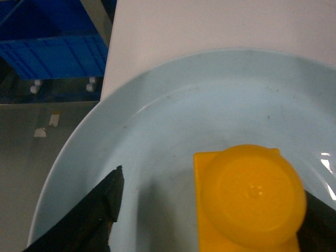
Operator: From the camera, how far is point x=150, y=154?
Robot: 12 cm
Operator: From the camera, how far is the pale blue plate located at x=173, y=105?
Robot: 13 cm
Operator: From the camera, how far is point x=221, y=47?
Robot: 15 cm
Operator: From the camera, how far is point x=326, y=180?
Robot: 10 cm
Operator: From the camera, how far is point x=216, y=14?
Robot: 16 cm
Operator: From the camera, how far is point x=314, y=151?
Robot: 11 cm
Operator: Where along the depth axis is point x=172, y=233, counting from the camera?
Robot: 10 cm
